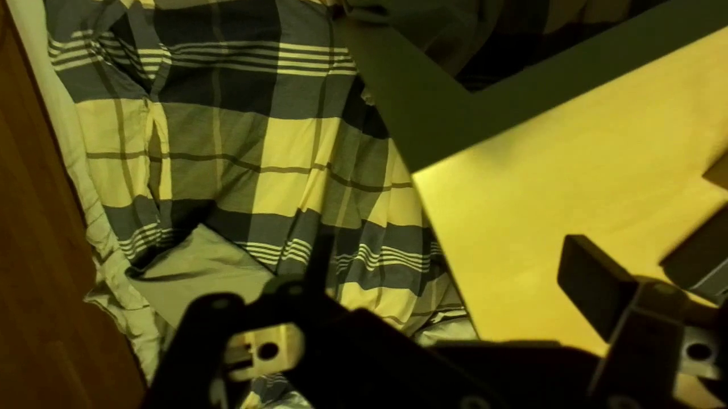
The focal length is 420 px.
**Depth to the surface at (x=454, y=306), please. Answer in cm.**
about 86.1 cm

**Which of the surface at (x=218, y=142) and the surface at (x=384, y=41) is the camera farther from?**
the surface at (x=218, y=142)

**I want the one farther from the camera, the surface at (x=698, y=287) or the surface at (x=98, y=374).**
the surface at (x=98, y=374)

**What's the straight distance from the surface at (x=61, y=384) over to the surface at (x=218, y=142), in cm?**
about 170.6 cm

**The surface at (x=98, y=374) from the surface at (x=384, y=41), distance, in cm?**
about 188.1 cm

**Which of these is closer to the viewer: the surface at (x=604, y=227) or the surface at (x=61, y=384)?**
the surface at (x=604, y=227)

**Judging from the image, how far is the surface at (x=454, y=306) from the surface at (x=698, y=287), in cm?**
about 64.1 cm

